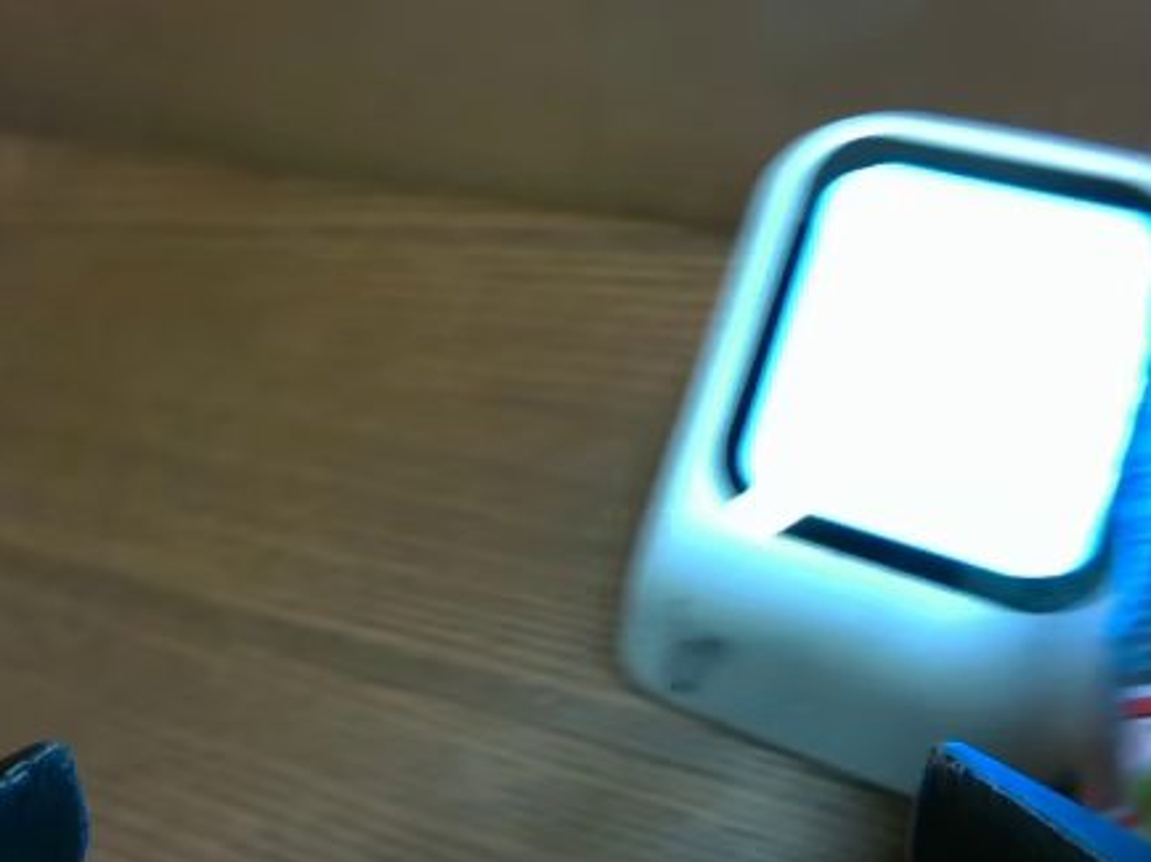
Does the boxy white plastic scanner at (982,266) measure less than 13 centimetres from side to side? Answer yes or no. Yes
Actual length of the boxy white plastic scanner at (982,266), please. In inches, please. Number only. 5.3
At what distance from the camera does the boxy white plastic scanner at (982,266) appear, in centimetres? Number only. 16.2
